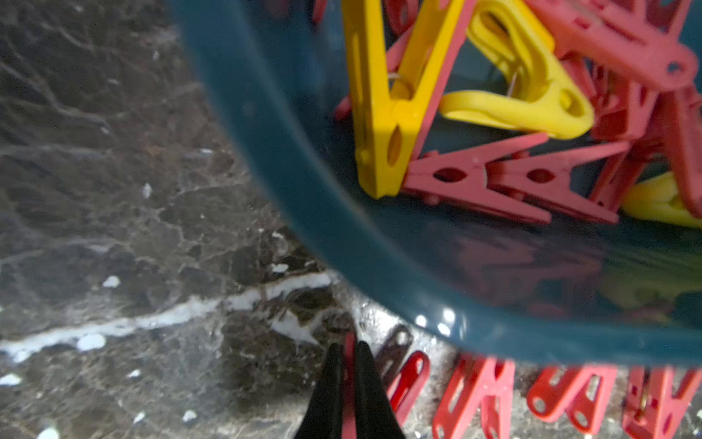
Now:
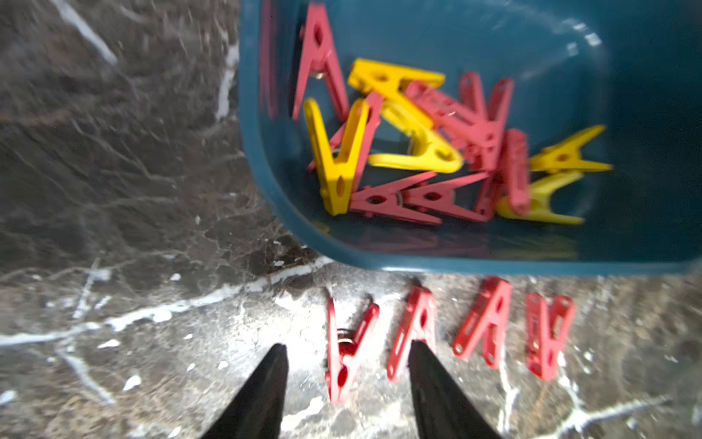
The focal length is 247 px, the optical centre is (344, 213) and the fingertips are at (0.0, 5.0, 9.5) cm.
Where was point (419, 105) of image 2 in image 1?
[539, 9]
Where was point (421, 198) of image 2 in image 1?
[521, 177]
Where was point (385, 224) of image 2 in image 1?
[459, 216]
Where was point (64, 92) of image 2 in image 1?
out of view
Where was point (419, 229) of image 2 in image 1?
[511, 229]
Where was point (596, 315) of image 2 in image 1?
out of view
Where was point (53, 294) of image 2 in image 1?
out of view
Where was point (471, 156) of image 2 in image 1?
[600, 115]
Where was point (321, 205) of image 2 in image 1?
[354, 179]
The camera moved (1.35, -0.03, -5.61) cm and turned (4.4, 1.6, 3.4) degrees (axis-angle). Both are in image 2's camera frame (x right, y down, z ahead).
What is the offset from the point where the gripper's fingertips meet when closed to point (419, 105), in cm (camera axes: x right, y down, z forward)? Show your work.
Match in image 1: (539, 9)
Lens distortion: small
With the camera's turn undone = (539, 9) rotated by (-4.4, -1.6, -3.4) degrees = (506, 33)
Parallax in x = 506 − 419 = 87 px
Pixels from centre = 506 − 344 = 162 px
Depth = (focal length × move right − pixels from centre × move ahead) / parallax = (247 × 1.35 − 162 × (-5.61)) / 87 = (333.45 − (-908.82)) / 87 = 1242.27 / 87 = 14.3 cm
Right of the camera ≈ 4.4 cm
Down from the camera ≈ -5.8 cm
From the fingertips = (right, down, depth) − fingertips = (4.4, -5.8, 14.3) − (0.0, 5.0, 9.5) = (4.4, -10.8, 4.8) cm
Between the fingers? no
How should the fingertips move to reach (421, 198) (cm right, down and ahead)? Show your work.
Match in image 1: (521, 177)
Lens distortion: small
With the camera's turn undone = (521, 177) rotated by (-4.4, -1.6, -3.4) degrees = (507, 187)
Parallax in x = 507 − 421 = 86 px
Pixels from centre = 507 − 344 = 163 px
Depth = (focal length × move right − pixels from centre × move ahead) / parallax = (247 × 1.35 − 163 × (-5.61)) / 86 = (333.45 − (-914.43)) / 86 = 1247.88 / 86 = 14.5 cm
Right of the camera = (x − centre x) × depth / focal length = (421 − 344) × 14.5 / 247 = 4.5 cm
Down from the camera = (y − centre y) × depth / focal length = (198 − 213) × 14.5 / 247 = -0.9 cm
From the fingertips = (right, down, depth) − fingertips = (4.5, -0.9, 14.5) − (0.0, 5.0, 9.5) = (4.5, -5.9, 5.0) cm
Between the fingers? no
